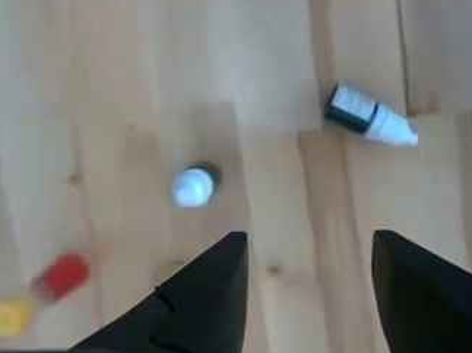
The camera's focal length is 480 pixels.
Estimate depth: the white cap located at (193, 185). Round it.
22 centimeters
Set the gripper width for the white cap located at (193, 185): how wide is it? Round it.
2 centimeters
